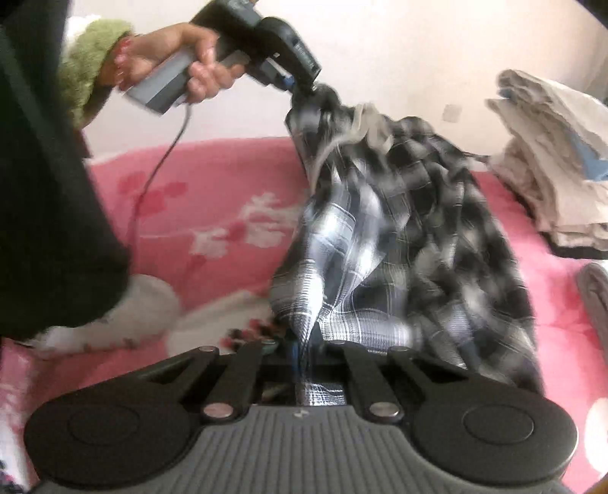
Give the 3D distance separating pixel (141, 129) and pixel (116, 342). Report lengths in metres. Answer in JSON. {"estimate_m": 1.146}
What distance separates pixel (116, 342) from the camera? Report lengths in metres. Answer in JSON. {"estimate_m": 0.183}
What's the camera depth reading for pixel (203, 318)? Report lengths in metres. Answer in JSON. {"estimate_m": 0.203}
